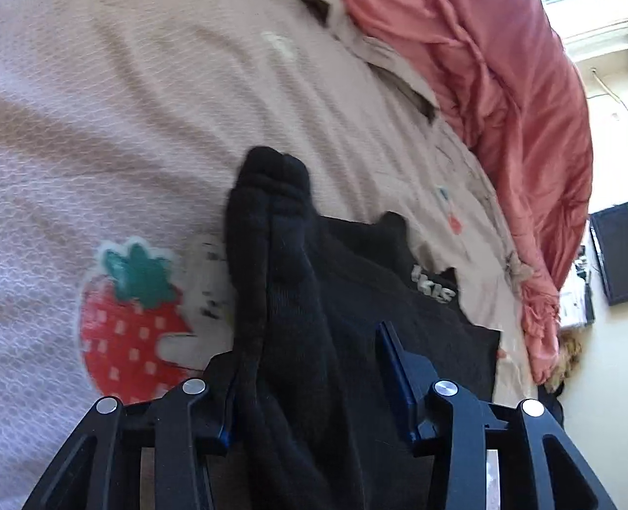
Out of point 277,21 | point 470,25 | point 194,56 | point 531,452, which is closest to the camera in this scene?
point 531,452

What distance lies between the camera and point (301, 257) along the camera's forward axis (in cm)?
11.7

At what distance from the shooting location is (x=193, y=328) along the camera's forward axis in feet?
0.38

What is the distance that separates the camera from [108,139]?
0.330 ft

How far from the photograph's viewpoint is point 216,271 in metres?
0.13

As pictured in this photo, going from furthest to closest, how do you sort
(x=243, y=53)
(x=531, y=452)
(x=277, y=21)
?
(x=277, y=21) → (x=243, y=53) → (x=531, y=452)

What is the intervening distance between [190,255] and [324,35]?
0.28 metres

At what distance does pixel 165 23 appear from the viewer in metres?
0.12

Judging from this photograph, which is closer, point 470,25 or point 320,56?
point 320,56

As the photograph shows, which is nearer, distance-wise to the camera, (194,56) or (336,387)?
(336,387)

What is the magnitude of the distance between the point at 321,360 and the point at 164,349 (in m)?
0.06

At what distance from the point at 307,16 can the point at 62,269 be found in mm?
305

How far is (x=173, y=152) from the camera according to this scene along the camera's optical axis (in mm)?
125

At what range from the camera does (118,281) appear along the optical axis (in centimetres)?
9.8

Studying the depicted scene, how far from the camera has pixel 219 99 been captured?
149 millimetres

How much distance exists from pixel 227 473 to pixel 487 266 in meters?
0.57

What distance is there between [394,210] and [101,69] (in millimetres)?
240

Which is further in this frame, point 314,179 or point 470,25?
point 470,25

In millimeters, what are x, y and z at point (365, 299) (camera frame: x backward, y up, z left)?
(-162, -24, -28)

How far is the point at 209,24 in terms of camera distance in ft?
0.49

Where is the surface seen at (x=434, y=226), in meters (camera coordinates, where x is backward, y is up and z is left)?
(-0.333, 0.034, -0.141)

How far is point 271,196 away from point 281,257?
0.02 metres

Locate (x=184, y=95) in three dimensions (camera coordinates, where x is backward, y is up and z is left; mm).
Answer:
(-133, 83, 68)
